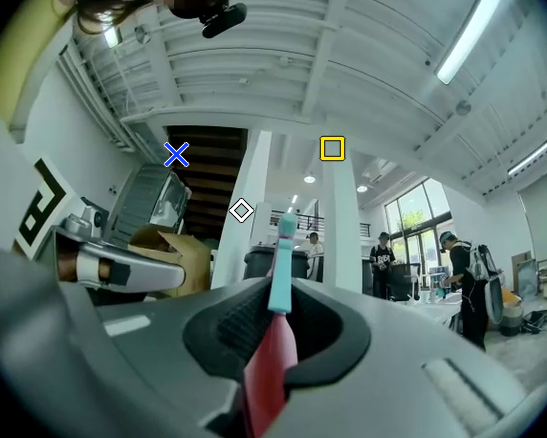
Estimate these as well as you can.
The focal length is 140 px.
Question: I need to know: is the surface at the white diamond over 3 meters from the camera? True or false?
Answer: false

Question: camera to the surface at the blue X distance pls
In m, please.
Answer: about 1.93 meters

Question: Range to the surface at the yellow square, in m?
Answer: about 1.24 meters

